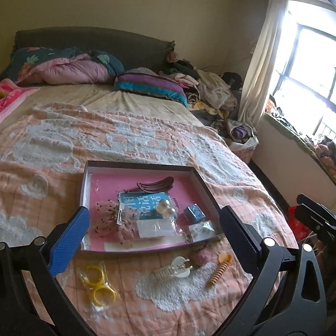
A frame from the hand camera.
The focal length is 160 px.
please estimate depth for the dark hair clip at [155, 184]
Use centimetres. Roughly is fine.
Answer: 40 cm or so.
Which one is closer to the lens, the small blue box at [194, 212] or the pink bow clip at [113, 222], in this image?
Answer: The pink bow clip, by the look of it.
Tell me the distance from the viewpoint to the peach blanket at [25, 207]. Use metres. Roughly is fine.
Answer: 0.22 m or so.
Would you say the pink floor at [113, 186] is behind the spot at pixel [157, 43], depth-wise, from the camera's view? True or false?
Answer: false
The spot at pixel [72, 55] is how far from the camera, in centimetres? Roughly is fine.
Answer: About 86 cm.
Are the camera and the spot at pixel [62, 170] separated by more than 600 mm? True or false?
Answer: false
